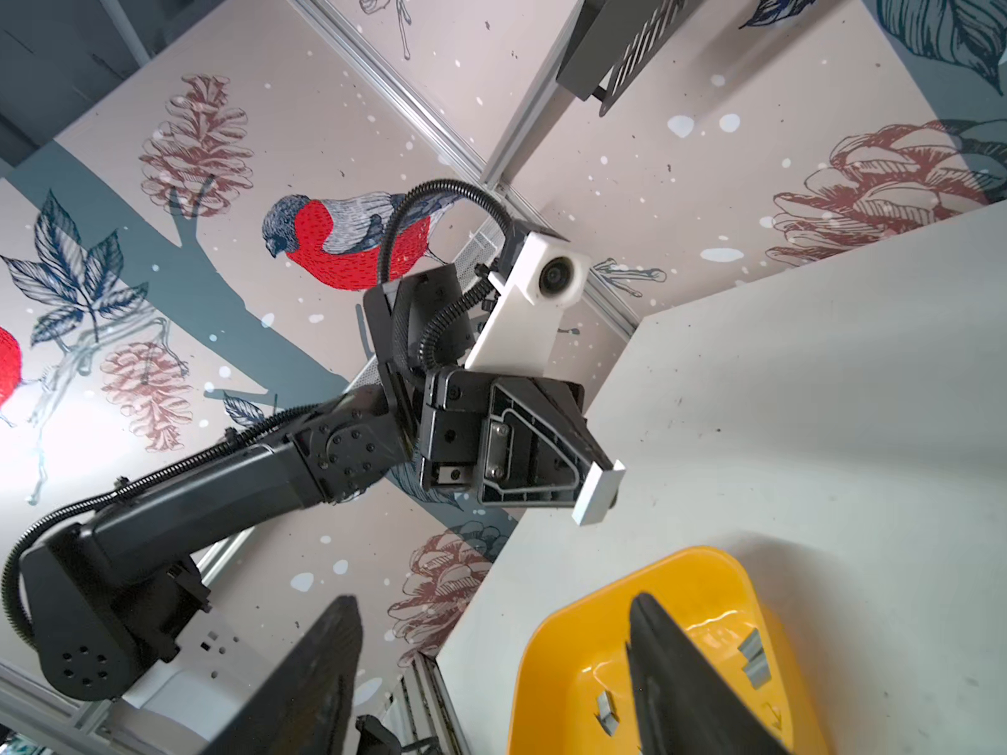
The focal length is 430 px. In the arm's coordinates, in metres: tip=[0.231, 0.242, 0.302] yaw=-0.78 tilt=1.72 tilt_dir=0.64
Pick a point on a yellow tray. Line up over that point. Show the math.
Yellow tray: pixel (573, 664)
Spot straight below the gripper: below the image
Error right in the image ≈ -0.162 m
Error up in the image ≈ 0.263 m
Image right, in the arm's axes = (cos(yaw), sin(yaw)) = (cos(-0.78), sin(-0.78)) = (0.711, -0.703)
Image up, in the arm's axes = (-sin(yaw), cos(yaw)) = (0.703, 0.711)
Move = error right · image right + error up · image up = -0.162 · (0.711, -0.703) + 0.263 · (0.703, 0.711) = (0.070, 0.301) m
New position = tip + move = (0.231, 0.242) + (0.070, 0.301) = (0.301, 0.543) m
Distance to move = √(0.070² + 0.301²) = 0.309 m
Lined up before the move (within 0.02 m)? 0.309 ≥ 0.02, so no
